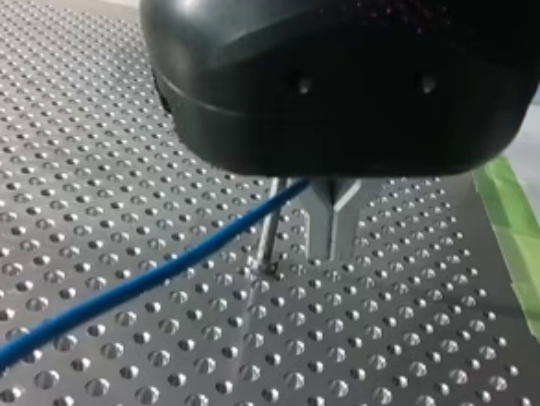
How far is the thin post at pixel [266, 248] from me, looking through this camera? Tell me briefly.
About 30.6 cm from the camera.
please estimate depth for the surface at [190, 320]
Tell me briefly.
It's roughly 26.7 cm from the lens.
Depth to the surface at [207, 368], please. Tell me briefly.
Roughly 24.7 cm.
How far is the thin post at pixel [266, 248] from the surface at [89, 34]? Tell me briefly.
That's roughly 38.7 cm.
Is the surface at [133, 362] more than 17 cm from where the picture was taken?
yes
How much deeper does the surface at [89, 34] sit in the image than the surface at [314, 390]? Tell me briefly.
by 34.1 cm
